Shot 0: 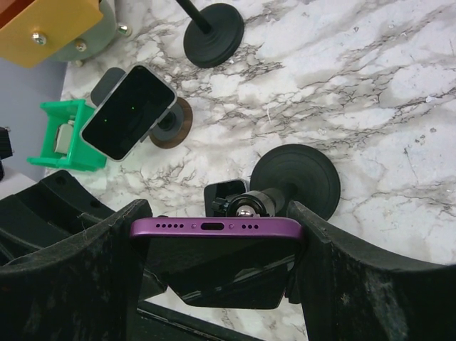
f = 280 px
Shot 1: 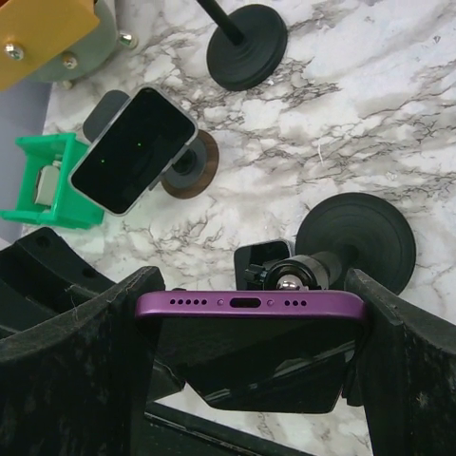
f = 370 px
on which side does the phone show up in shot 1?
left

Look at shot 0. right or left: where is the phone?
left

